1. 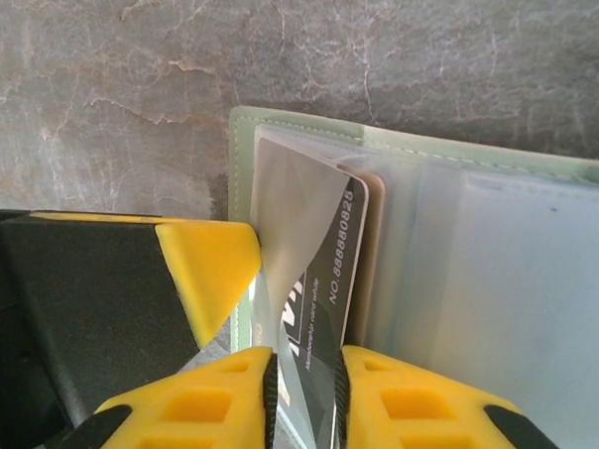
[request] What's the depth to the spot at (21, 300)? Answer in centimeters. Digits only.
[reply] 9.2
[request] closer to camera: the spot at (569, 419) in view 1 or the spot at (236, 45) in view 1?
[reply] spot at (569, 419) in view 1
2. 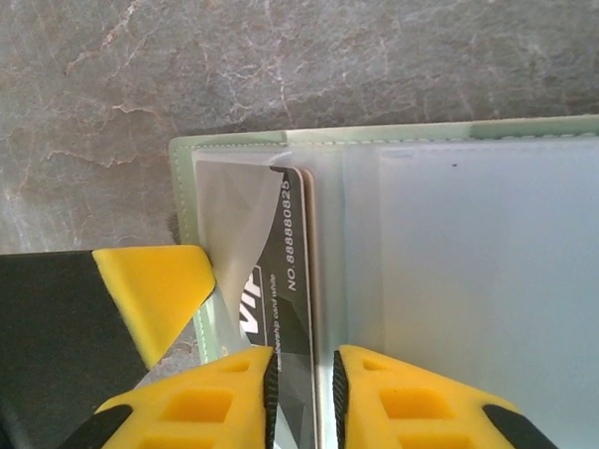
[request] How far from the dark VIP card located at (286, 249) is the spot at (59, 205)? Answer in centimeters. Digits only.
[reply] 14.9
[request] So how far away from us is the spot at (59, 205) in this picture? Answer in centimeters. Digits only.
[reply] 19.5
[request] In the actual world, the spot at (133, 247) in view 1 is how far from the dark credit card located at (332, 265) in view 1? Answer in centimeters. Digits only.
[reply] 5.0
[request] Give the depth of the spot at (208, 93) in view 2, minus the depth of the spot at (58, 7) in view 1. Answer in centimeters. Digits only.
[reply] -5.5
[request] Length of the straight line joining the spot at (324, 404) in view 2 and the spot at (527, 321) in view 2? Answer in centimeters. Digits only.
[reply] 5.9
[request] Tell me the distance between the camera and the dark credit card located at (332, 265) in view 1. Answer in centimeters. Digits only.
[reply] 10.1
